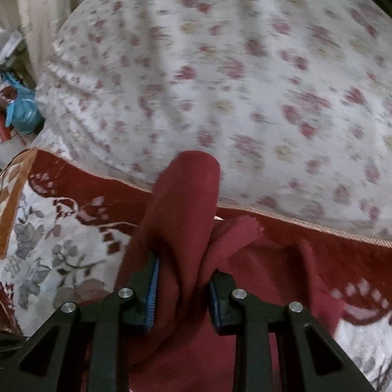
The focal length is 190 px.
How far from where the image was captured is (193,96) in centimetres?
26.4

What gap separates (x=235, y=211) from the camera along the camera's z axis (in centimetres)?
30.7

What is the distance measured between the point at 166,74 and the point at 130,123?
128mm

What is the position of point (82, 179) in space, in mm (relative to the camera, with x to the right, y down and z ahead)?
(-320, -53, 466)

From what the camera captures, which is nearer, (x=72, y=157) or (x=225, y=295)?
(x=225, y=295)

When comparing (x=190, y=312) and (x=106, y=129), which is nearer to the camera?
(x=190, y=312)

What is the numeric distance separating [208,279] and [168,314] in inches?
1.11

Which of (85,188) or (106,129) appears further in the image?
(85,188)

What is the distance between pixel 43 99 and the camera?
0.487 m

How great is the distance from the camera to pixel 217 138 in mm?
273

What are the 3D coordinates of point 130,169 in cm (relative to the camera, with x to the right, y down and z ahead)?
(-14.2, -6.0, 39.2)

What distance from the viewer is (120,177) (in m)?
0.429

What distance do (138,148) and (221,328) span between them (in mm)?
349

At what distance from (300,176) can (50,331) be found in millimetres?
290

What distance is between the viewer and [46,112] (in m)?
0.513

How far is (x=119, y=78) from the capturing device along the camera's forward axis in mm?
322

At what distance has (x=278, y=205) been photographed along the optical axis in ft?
0.895
